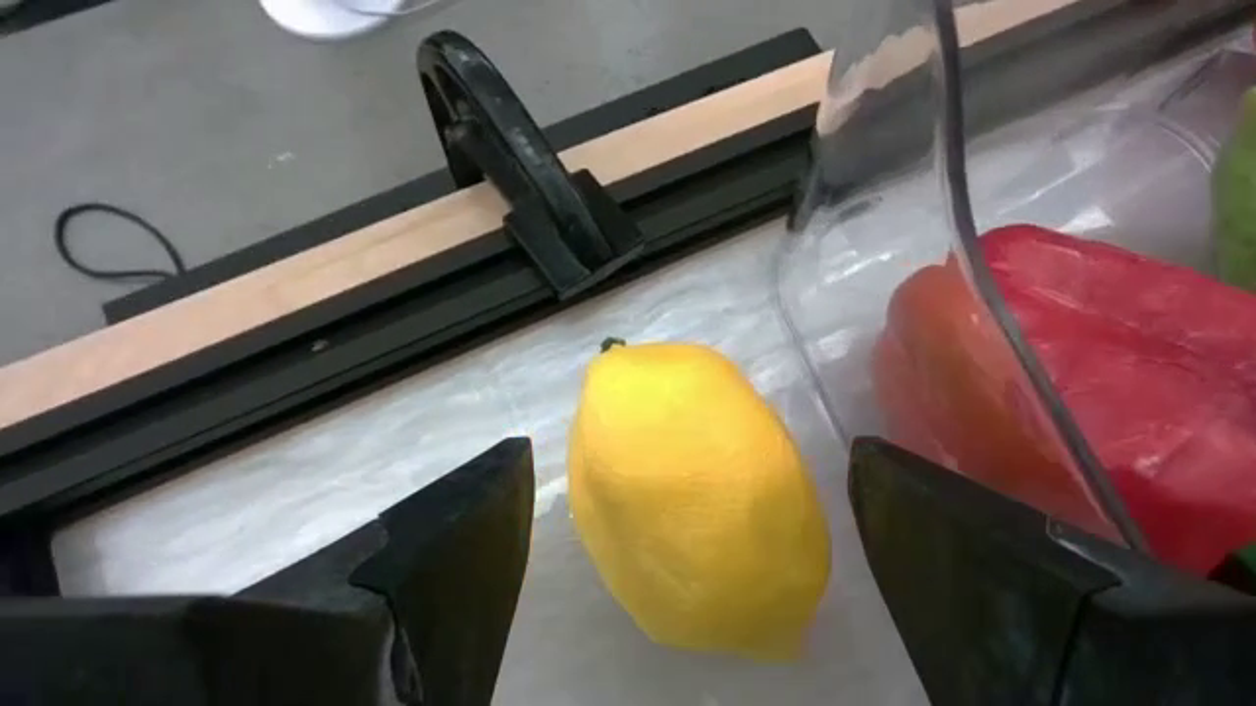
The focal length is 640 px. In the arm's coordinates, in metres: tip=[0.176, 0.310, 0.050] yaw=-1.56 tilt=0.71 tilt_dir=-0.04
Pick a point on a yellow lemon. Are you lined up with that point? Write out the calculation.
Yellow lemon: pixel (699, 499)
Spot straight below the gripper: (693, 469)
Gap right in the image ≈ 0.001 m
Gap up in the image ≈ -0.005 m
Image right, in the arm's axes = (cos(yaw), sin(yaw)) = (cos(-1.56), sin(-1.56)) = (0.011, -1.000)
Image up, in the arm's axes = (-sin(yaw), cos(yaw)) = (1.000, 0.011)
Move = gap right · image right + gap up · image up = 0.001 · (0.011, -1.000) + (-0.005) · (1.000, 0.011) = (-0.005, -0.001) m
Target = tip + move = (0.176, 0.310) + (-0.005, -0.001) = (0.171, 0.309) m
Distance to move = √((-0.005)² + (-0.001)²) = 0.005 m
Lined up (within 0.02 m)? 0.005 < 0.02, so yes
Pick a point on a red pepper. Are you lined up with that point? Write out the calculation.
Red pepper: pixel (1099, 373)
Spot straight below the gripper: (693, 469)
Gap right in the image ≈ 0.070 m
Gap up in the image ≈ 0.014 m
Image right, in the arm's axes = (cos(yaw), sin(yaw)) = (cos(-1.56), sin(-1.56)) = (0.011, -1.000)
Image up, in the arm's axes = (-sin(yaw), cos(yaw)) = (1.000, 0.011)
Move = gap right · image right + gap up · image up = 0.070 · (0.011, -1.000) + 0.014 · (1.000, 0.011) = (0.015, -0.070) m
Target = tip + move = (0.176, 0.310) + (0.015, -0.070) = (0.191, 0.240) m
Distance to move = √(0.015² + (-0.070)²) = 0.072 m
Lined up (within 0.02 m)? 0.072 ≥ 0.02, so no
